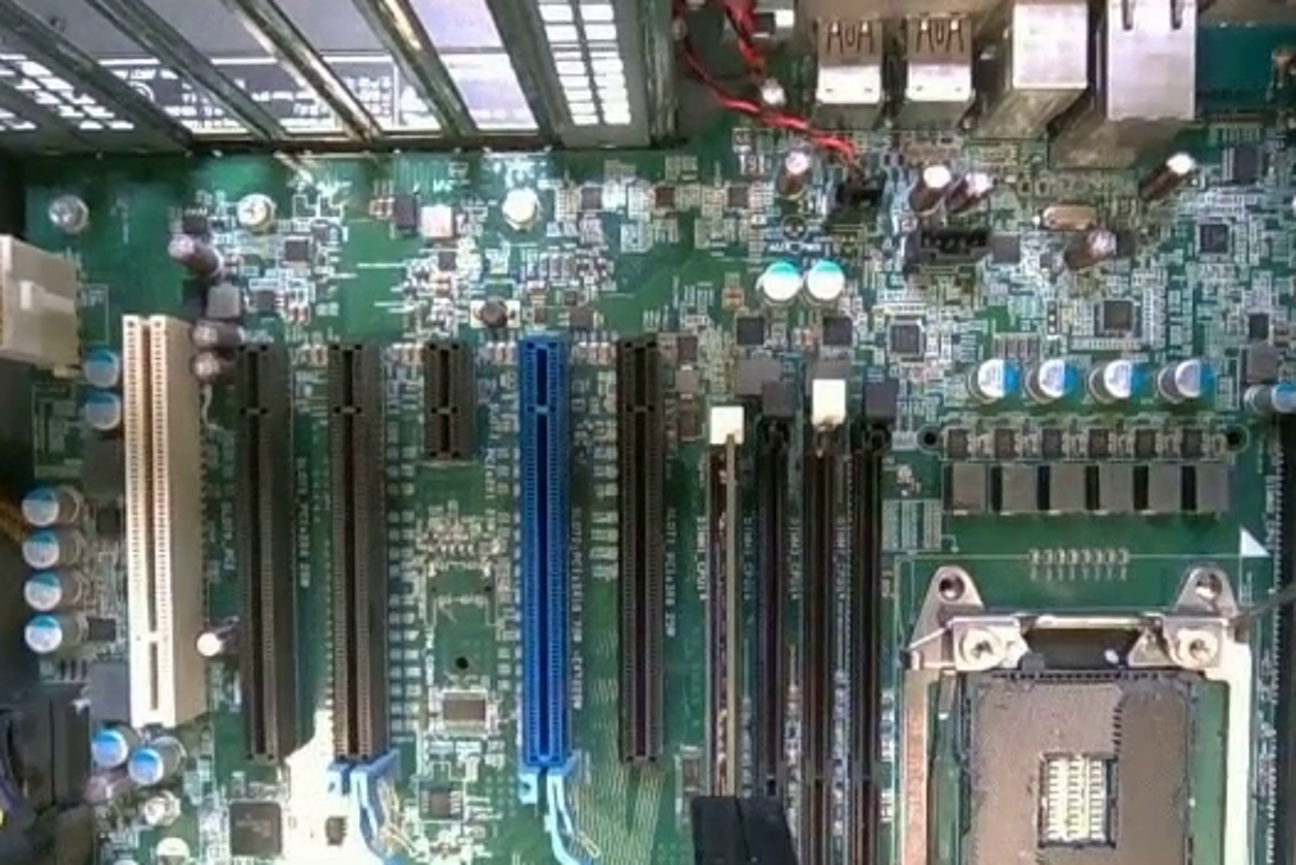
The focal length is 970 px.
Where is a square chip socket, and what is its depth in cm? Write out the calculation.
Location: (1085, 794)
Edge pixels: (925, 757), (1250, 760)
Size in pixels = sqrt((1250 - 925)^2 + (760 - 757)^2) = 325 px
True size ≈ 7.2 cm
Depth = focal length * true size / size in pixels = 970 * 7.2 / 325 = 21.5 cm
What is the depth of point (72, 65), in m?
0.169
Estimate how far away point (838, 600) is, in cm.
20.9
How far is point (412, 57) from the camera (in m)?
0.171
